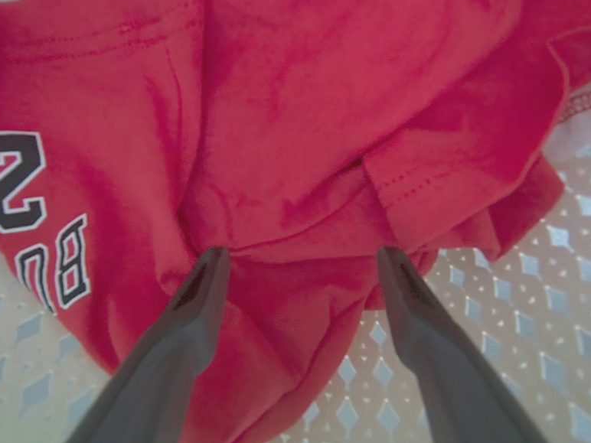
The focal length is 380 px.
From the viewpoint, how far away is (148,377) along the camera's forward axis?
0.226 ft

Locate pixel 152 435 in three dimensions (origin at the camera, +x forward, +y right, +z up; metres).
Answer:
(0.063, -0.023, -0.035)

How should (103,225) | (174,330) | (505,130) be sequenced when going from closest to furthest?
(174,330) → (505,130) → (103,225)

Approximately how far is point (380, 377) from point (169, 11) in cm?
13.1

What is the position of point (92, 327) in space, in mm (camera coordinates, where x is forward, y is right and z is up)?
(116, -60, -32)

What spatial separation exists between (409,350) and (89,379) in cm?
9.2

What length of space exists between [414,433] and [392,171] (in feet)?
0.253

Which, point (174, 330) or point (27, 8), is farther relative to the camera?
point (27, 8)

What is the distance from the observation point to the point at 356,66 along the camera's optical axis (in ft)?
0.347

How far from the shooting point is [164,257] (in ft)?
0.377

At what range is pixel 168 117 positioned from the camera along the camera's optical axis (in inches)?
4.45

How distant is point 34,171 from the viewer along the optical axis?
0.407 ft

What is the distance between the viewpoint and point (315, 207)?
11.2 cm

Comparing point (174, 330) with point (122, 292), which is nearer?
point (174, 330)

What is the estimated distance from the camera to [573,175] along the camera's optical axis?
10.9cm

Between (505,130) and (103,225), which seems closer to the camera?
(505,130)

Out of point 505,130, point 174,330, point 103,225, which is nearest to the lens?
point 174,330

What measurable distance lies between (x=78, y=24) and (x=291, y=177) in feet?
0.261

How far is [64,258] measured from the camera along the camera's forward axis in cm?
12.1

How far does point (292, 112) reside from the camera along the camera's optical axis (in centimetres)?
11.1

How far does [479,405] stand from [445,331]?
0.015 meters

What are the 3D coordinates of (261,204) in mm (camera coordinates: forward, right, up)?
(114, -10, 5)

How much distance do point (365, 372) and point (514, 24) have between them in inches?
4.60
